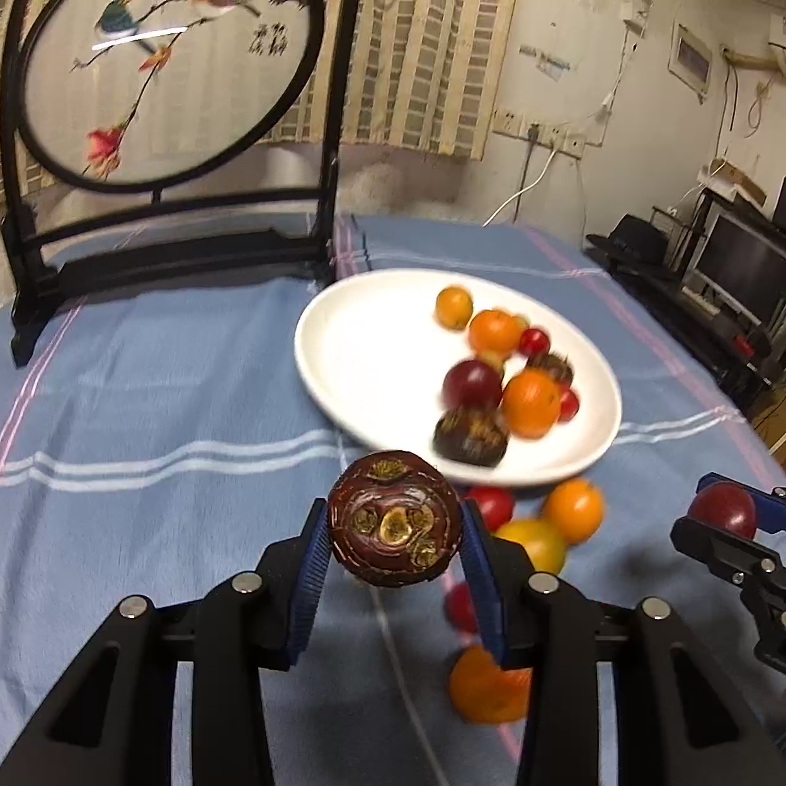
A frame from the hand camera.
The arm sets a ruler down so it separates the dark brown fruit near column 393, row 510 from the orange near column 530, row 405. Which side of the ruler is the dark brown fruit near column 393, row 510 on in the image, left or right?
left
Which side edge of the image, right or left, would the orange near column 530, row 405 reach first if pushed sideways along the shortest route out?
right
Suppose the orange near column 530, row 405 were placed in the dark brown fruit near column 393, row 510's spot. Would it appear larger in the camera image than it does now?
yes
